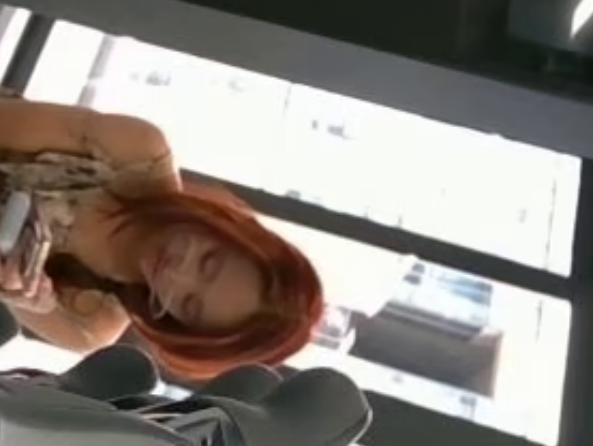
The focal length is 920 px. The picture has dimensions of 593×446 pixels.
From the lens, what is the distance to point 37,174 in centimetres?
112.6

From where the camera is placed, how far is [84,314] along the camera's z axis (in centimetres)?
117.1

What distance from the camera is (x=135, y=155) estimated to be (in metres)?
1.170

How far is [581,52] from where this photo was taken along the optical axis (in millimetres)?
376

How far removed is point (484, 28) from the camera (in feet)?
1.226
